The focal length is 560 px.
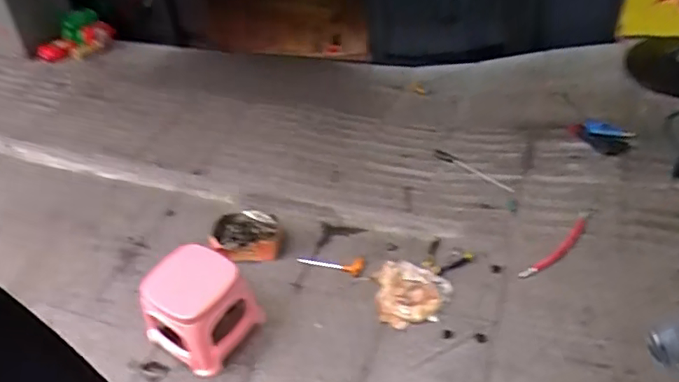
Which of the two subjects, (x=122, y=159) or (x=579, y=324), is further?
(x=122, y=159)

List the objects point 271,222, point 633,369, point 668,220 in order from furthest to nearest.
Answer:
point 271,222, point 668,220, point 633,369

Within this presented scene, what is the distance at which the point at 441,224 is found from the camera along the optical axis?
5.741 feet

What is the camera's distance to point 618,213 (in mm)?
1590

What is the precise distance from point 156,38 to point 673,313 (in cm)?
230.3

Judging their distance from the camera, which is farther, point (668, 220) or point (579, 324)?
point (668, 220)

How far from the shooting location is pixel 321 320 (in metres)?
1.548

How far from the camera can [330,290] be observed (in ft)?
5.346

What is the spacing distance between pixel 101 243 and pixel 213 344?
69.1 centimetres

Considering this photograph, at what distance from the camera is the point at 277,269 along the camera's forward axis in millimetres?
1677

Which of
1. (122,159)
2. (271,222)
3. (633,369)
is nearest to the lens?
(633,369)

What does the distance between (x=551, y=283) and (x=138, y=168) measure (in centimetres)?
147.1

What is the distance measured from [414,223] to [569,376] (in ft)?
2.102

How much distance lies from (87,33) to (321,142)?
4.194 ft

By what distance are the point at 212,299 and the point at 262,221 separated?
0.452 meters

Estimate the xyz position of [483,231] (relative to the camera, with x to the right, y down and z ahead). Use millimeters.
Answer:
(438, 123, 1691)

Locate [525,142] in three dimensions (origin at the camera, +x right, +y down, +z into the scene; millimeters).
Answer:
(635, -166, 1897)

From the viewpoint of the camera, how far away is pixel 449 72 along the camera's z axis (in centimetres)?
220.8

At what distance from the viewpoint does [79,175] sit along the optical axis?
81.83 inches

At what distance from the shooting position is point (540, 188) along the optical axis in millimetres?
1751

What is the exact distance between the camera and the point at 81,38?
255.6 centimetres

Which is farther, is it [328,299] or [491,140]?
[491,140]

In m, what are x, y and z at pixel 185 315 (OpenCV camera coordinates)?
(-0.371, 0.302, 1.340)
